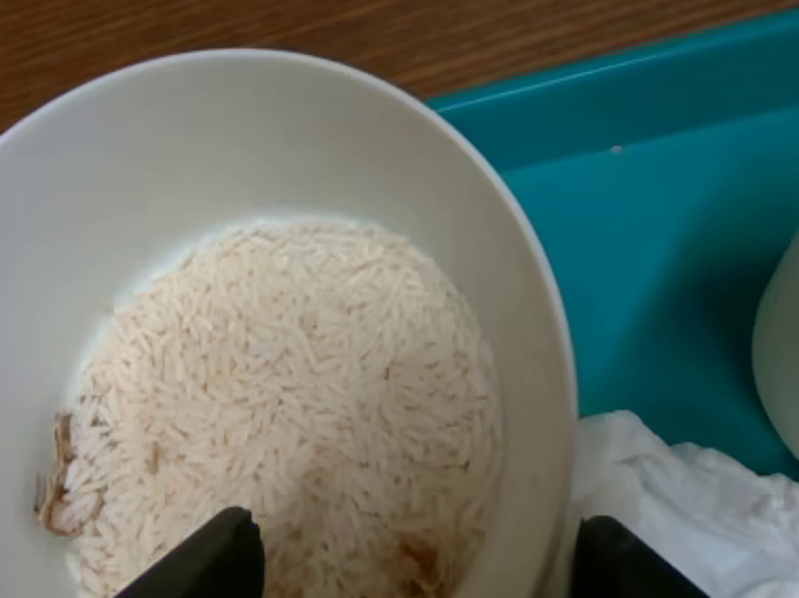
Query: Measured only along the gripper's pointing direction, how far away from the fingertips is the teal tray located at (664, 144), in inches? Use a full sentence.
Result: In the pointing direction, the distance still to close between the jaws and the teal tray located at (664, 144) is 3.2 in.
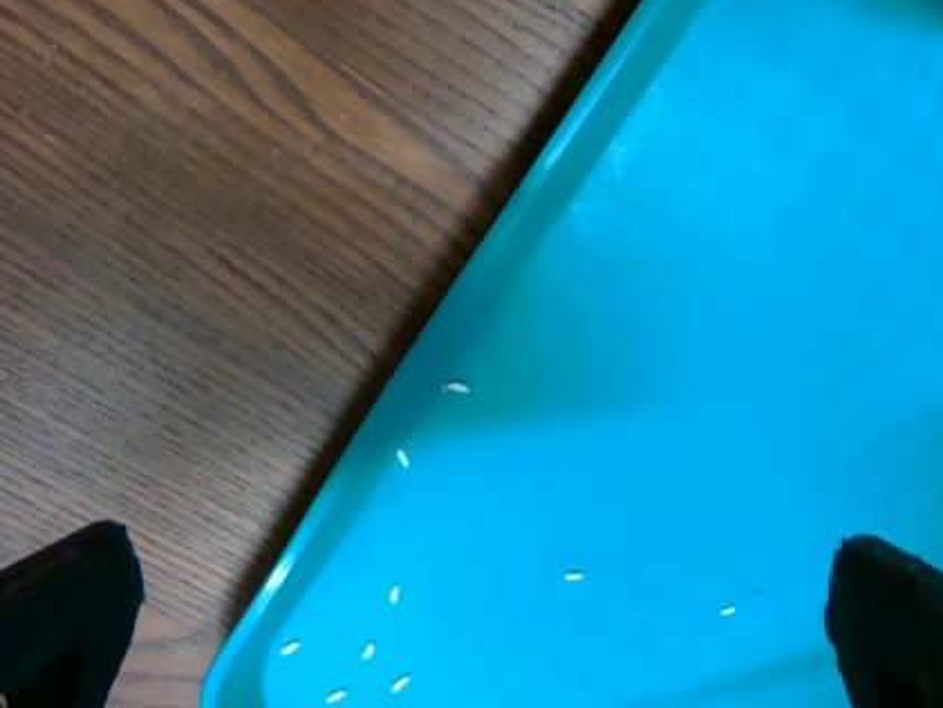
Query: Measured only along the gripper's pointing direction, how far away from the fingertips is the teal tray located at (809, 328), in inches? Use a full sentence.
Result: In the pointing direction, the distance still to close between the jaws and the teal tray located at (809, 328) is 4.6 in.
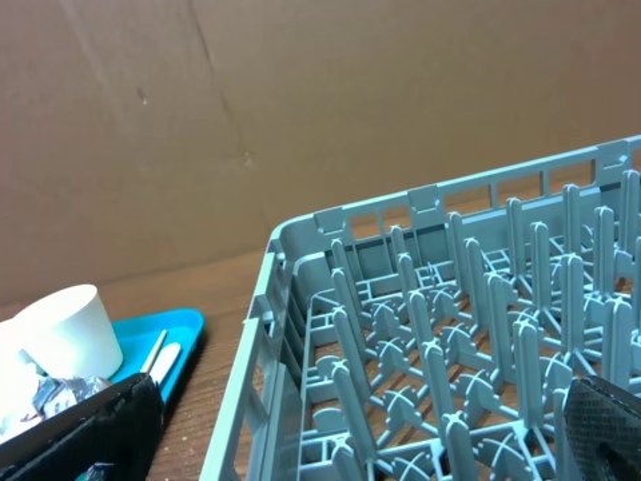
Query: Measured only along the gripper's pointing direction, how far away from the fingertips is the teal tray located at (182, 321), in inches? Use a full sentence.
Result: In the pointing direction, the distance still to close between the jaws and the teal tray located at (182, 321) is 12.7 in.
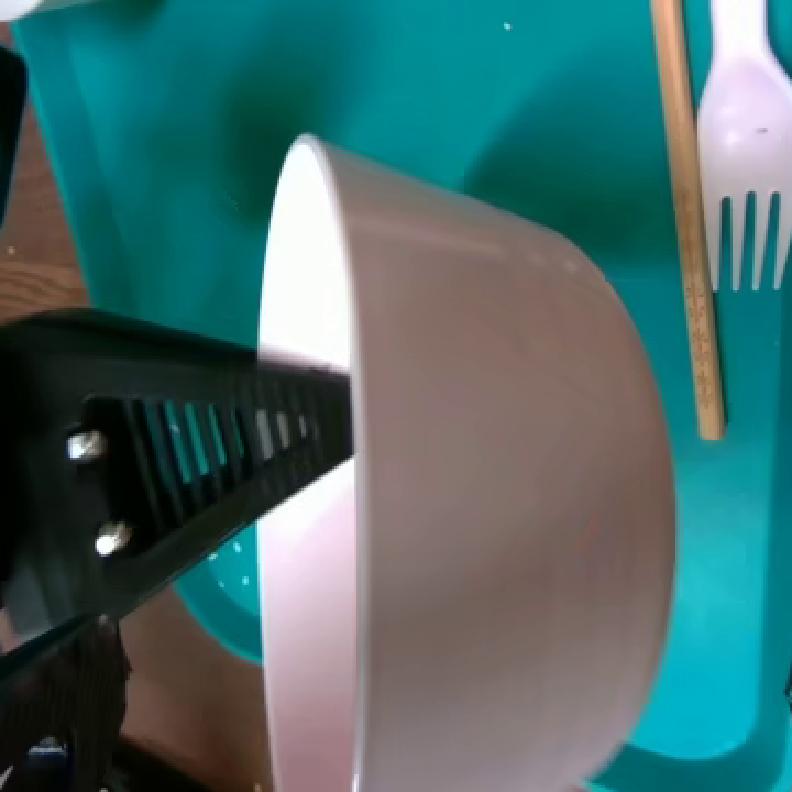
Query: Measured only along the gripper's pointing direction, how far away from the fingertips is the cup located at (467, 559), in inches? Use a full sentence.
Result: In the pointing direction, the distance still to close between the jaws and the cup located at (467, 559) is 0.4 in.
